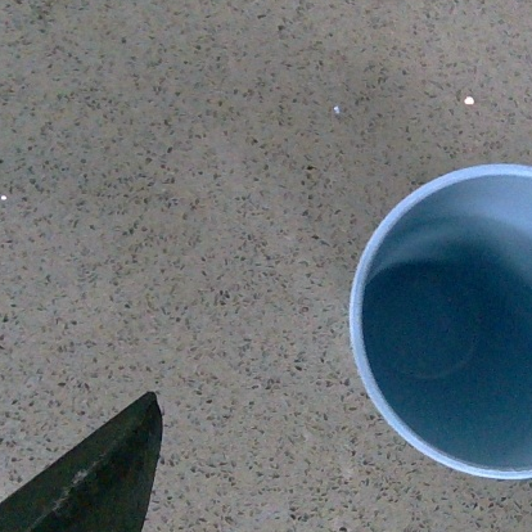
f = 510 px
How far do I need to slide sideways to line up with the blue cup at (470,355) (cm)? Roughly is fine.

6 centimeters to the right

how far forward along the tool axis is the blue cup at (470,355) relative to the finger tips
I need it in cm. Roughly is fine.

11 centimeters

